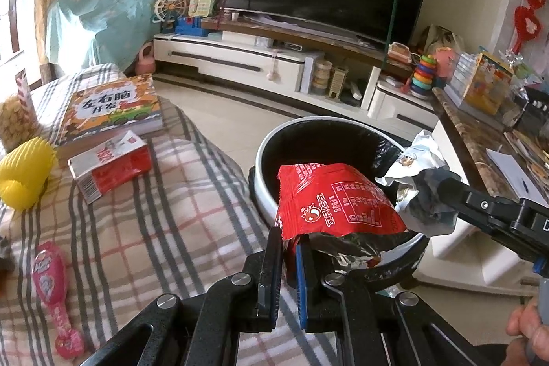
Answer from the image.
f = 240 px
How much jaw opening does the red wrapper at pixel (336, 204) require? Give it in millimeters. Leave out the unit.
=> 55
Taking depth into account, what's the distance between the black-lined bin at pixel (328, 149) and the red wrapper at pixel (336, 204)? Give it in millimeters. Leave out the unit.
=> 230
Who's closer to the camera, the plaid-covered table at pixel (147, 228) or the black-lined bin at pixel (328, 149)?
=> plaid-covered table
